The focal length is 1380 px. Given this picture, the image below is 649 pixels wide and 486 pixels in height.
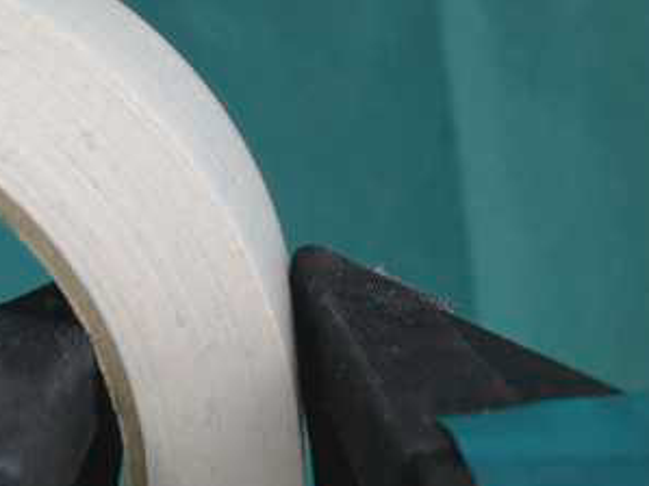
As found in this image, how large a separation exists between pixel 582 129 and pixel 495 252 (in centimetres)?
4.0

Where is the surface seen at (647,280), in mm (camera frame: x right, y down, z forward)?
(86, 10, 382)

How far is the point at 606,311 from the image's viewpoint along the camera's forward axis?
381 mm

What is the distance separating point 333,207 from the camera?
37.2cm

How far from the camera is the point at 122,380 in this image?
0.415 ft

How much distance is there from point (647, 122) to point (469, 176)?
49mm

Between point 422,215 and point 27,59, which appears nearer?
point 27,59

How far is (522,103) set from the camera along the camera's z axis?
37.5cm

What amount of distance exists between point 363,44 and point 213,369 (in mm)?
252

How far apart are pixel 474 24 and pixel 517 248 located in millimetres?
61

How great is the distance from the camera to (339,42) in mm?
370

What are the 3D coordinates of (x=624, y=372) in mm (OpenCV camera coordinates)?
(80, 35, 383)

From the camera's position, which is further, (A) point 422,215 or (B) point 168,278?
(A) point 422,215

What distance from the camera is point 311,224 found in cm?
37.2

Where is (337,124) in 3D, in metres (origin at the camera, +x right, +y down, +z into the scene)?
(0.003, -0.032, 0.371)

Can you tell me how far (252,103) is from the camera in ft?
1.22

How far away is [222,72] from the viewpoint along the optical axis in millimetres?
371

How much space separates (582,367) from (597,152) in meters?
0.06

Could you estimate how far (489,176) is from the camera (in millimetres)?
375

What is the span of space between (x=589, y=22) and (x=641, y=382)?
0.10 metres

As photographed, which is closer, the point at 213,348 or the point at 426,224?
the point at 213,348
